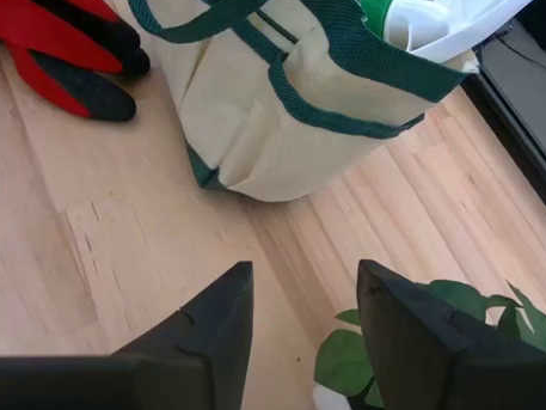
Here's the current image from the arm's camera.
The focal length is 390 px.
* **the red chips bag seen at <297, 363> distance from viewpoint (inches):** no red chips bag in this image
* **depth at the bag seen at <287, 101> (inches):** 7.4
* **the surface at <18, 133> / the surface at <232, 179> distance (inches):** 5.7
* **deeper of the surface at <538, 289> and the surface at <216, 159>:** surface at <538, 289>
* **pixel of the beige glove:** not visible
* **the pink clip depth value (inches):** not visible
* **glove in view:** yep
